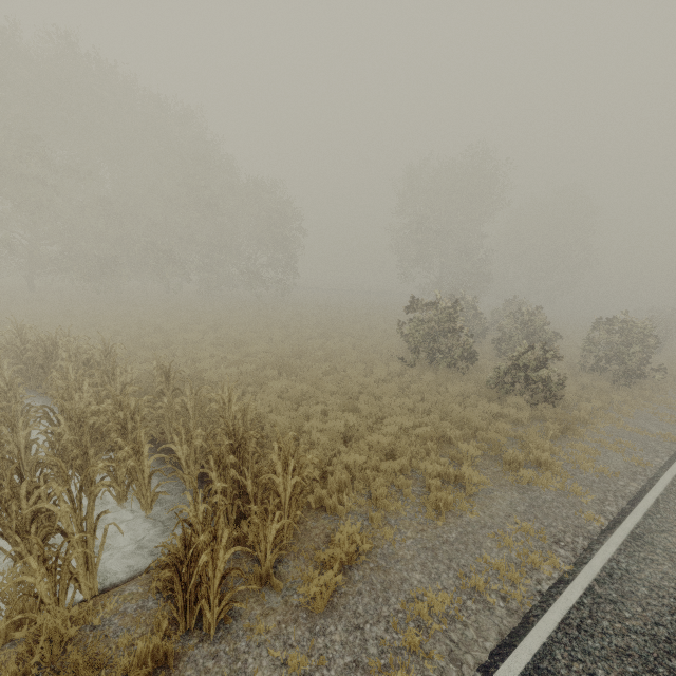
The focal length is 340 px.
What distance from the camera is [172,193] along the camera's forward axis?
27.2m

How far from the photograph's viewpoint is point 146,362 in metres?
12.5

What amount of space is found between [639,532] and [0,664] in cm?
987

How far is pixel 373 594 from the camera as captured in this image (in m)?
4.93

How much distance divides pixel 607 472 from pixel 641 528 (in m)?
2.39

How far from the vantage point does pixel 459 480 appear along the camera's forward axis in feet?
25.3

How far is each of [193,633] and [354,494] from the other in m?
3.64

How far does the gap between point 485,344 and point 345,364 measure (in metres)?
12.5

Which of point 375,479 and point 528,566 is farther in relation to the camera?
point 375,479

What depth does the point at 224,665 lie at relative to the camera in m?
3.90

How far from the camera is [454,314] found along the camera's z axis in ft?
54.0

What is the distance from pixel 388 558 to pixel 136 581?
150 inches

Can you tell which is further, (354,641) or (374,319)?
(374,319)

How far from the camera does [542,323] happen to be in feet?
59.6

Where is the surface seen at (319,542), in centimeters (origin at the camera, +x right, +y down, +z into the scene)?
(-32, 348, 576)

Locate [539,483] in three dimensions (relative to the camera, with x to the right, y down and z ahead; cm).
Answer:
(473, 342, 795)

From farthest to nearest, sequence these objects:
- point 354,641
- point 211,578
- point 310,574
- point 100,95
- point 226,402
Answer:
1. point 100,95
2. point 226,402
3. point 310,574
4. point 354,641
5. point 211,578

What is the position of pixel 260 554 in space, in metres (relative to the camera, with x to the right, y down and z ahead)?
(-1.16, 3.24, 5.07)

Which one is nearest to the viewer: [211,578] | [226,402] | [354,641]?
[211,578]

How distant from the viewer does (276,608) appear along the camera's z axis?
459 centimetres

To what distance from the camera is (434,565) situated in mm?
5520

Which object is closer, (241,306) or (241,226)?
(241,306)

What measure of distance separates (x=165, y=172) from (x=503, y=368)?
96.9ft
